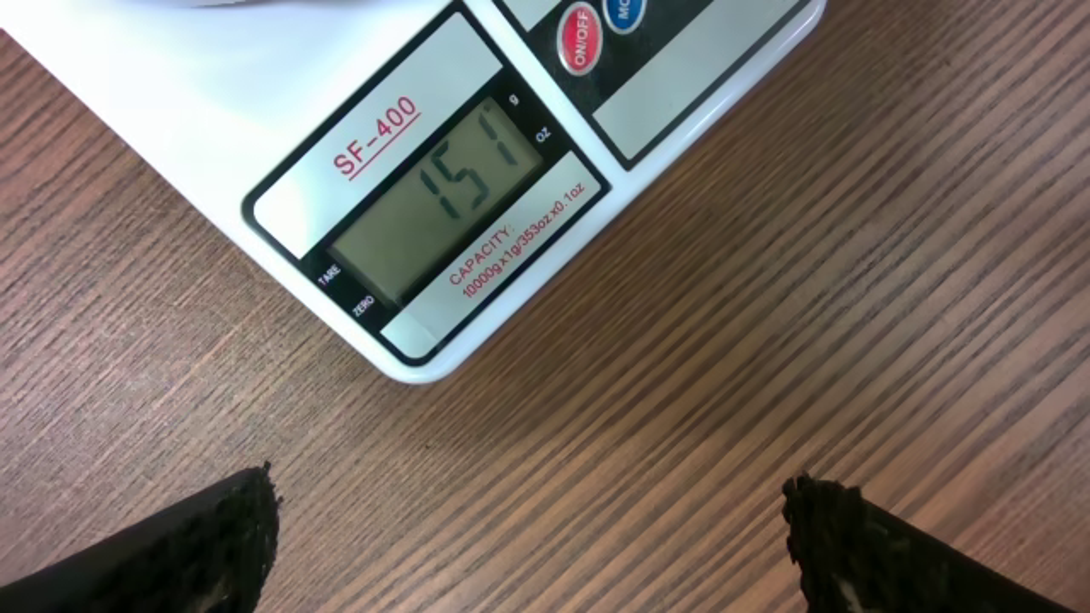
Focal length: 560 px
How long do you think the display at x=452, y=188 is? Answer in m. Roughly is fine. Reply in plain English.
0.05 m.
